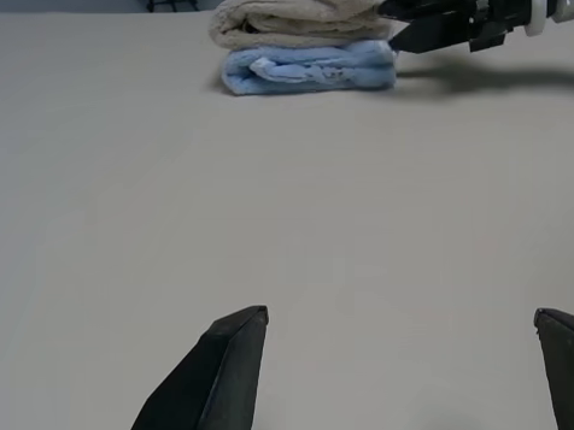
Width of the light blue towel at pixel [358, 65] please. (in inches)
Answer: 1.6 in
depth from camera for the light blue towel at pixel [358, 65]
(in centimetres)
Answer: 47.6 cm
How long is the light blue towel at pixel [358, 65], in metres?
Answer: 0.177 m
